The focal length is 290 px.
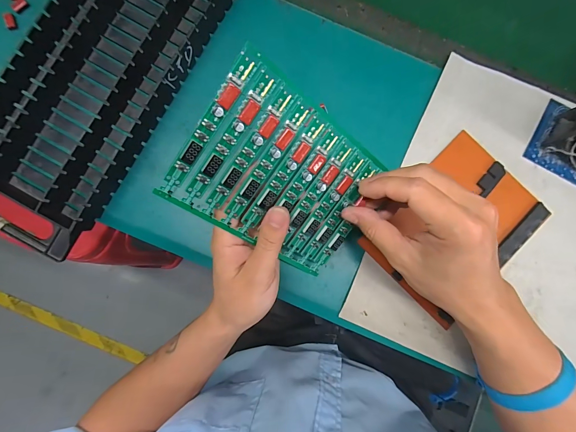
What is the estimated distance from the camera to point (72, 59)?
11.78 inches

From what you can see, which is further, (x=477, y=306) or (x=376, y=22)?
(x=376, y=22)

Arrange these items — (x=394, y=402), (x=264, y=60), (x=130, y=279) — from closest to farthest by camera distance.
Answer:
(x=264, y=60), (x=394, y=402), (x=130, y=279)

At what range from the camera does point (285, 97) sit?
0.21 metres

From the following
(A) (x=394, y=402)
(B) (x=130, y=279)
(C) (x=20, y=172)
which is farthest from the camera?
(B) (x=130, y=279)

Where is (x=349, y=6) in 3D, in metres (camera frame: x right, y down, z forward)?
(0.069, -0.237, 0.332)

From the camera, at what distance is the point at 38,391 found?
101.6cm

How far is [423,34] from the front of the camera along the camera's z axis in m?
0.33

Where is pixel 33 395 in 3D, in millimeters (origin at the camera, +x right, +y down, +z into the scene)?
(-874, 617, 1011)

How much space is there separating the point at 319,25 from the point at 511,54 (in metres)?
0.24

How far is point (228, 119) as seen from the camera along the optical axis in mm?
206

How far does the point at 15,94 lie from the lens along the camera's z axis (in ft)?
0.99

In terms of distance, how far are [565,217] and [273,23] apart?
1.243 ft

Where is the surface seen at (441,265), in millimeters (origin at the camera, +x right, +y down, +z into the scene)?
(109, 35, 209)

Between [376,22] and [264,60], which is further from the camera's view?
[376,22]

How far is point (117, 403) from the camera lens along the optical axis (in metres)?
0.30

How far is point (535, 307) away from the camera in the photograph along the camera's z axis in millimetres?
314

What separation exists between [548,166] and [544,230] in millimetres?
71

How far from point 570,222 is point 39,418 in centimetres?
148.1

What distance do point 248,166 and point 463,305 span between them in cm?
19.5

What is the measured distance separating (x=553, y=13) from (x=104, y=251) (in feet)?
2.72

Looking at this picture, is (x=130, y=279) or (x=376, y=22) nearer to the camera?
(x=376, y=22)

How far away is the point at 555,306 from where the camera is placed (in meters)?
0.31
